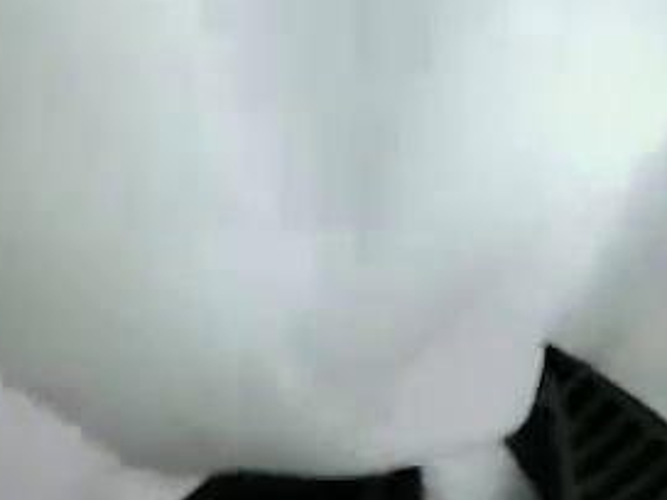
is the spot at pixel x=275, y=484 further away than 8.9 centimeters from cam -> yes
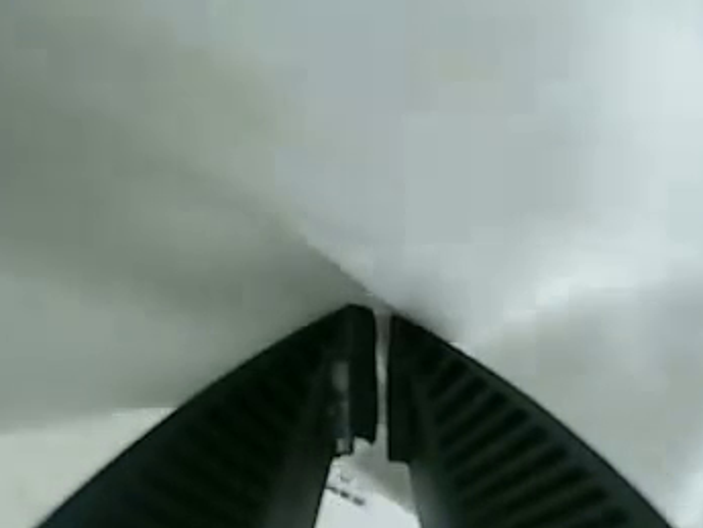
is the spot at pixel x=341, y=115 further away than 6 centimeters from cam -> yes
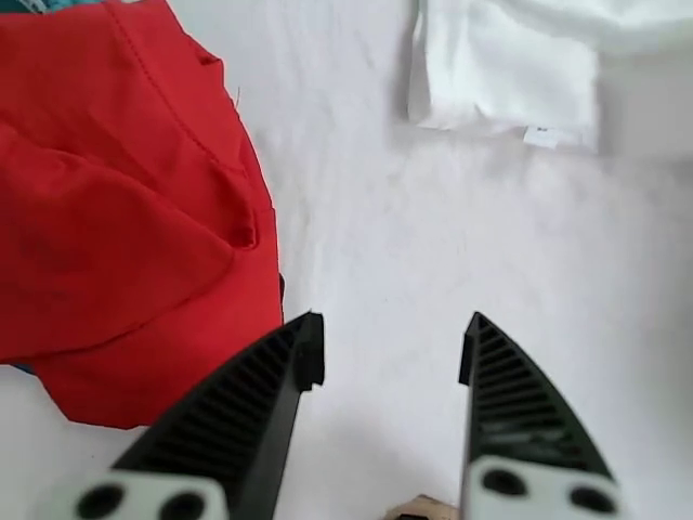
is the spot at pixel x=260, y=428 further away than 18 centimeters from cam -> no
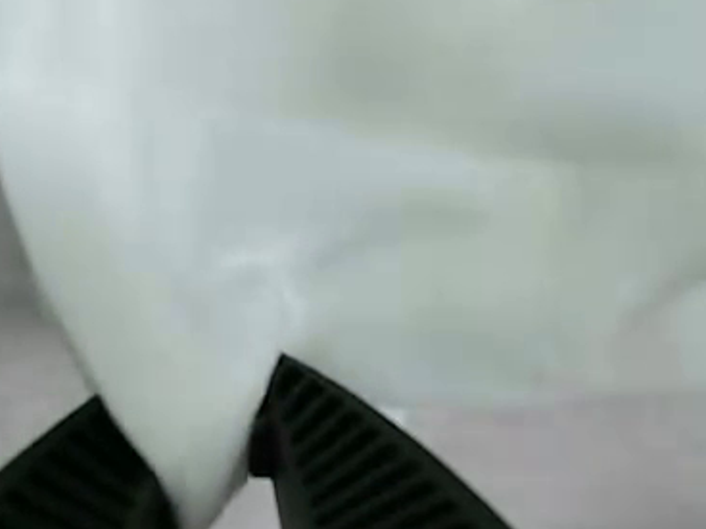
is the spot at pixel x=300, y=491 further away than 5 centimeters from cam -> yes
